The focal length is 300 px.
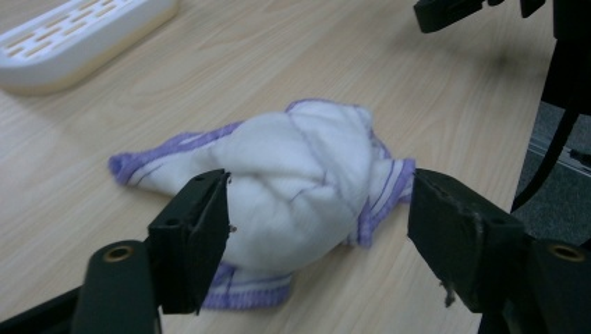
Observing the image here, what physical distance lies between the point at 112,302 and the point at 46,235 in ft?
0.47

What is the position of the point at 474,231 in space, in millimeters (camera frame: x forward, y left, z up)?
(67, -41, -15)

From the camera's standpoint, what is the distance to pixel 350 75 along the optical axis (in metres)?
0.25

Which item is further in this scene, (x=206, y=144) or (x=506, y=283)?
(x=206, y=144)

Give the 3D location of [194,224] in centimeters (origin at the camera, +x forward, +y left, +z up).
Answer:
(7.2, 2.4, -1.4)

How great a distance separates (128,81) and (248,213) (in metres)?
0.16

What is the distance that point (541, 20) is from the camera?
1.102 ft

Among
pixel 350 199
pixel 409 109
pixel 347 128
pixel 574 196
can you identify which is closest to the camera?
pixel 350 199

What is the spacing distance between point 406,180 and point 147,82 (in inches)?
7.67

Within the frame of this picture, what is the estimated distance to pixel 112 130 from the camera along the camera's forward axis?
0.649 ft

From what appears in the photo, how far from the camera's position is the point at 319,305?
14.8 centimetres

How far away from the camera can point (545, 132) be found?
1108mm

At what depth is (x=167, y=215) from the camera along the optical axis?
0.232 ft

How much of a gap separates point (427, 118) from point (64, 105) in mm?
261

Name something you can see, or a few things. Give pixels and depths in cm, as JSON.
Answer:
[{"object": "cloth", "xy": [293, 173], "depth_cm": 12.8}, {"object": "white rack", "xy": [77, 38], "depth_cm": 21.0}]

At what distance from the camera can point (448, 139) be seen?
8.63 inches

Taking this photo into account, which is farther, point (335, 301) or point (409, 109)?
point (409, 109)

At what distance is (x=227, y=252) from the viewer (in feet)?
0.46
